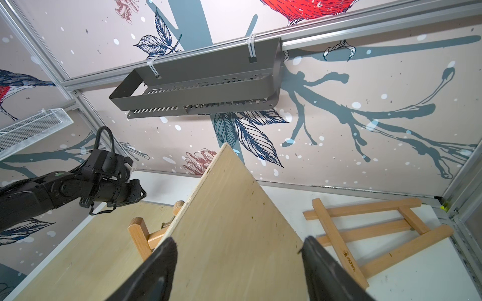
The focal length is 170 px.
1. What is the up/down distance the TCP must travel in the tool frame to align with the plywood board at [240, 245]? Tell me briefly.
Estimate: 11.6cm down.
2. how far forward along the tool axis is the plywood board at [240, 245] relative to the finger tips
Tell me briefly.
Approx. 8.3cm.
